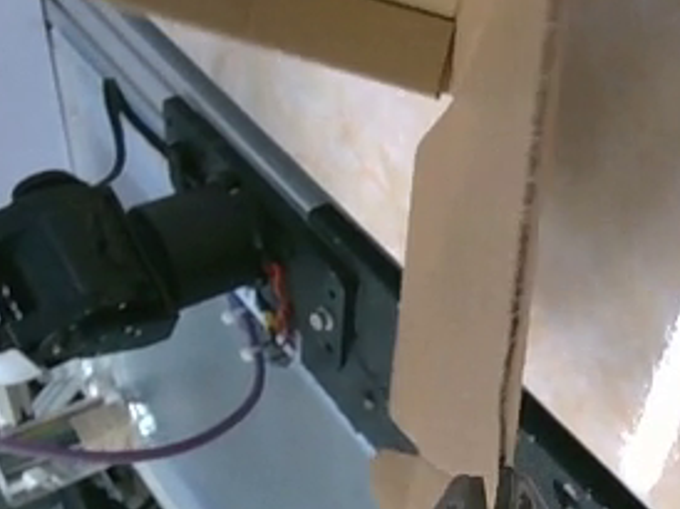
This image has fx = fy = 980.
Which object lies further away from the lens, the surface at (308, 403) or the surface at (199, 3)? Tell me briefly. I'd go with the surface at (308, 403).
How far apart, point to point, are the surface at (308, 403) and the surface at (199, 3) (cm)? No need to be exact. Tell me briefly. Roughly 32 cm in a straight line.
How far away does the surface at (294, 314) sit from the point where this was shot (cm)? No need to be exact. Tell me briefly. 58 cm, roughly.
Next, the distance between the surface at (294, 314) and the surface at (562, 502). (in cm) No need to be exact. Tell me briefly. Straight line: 22 cm.
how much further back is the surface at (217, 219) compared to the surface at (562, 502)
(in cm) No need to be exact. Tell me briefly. It's 14 cm farther away.
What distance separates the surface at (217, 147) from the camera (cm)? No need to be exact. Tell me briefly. 59 cm.
